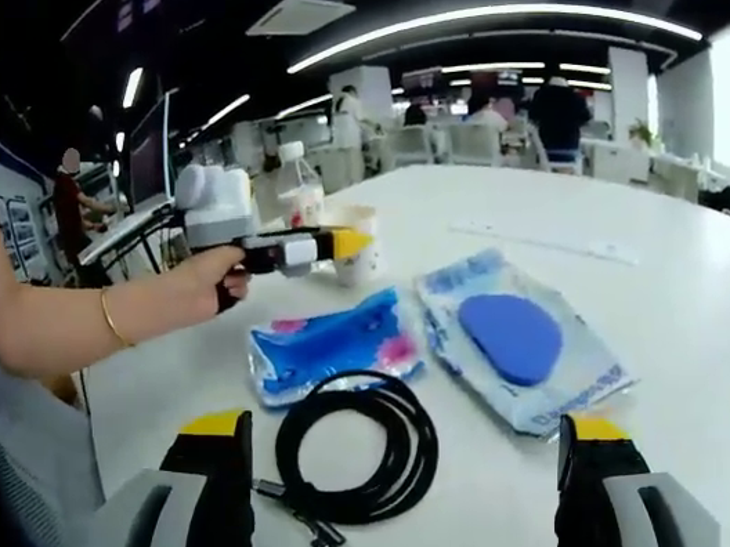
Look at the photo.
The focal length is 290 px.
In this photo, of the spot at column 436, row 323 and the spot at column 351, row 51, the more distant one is the spot at column 351, row 51.
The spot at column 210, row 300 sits 239 mm from the camera.
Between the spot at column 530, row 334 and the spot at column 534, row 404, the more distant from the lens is the spot at column 530, row 334.
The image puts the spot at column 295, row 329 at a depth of 273 mm.
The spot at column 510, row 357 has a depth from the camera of 193 mm.
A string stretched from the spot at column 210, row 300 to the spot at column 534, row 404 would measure 272 mm.
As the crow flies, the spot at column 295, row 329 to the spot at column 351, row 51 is 5906 mm.
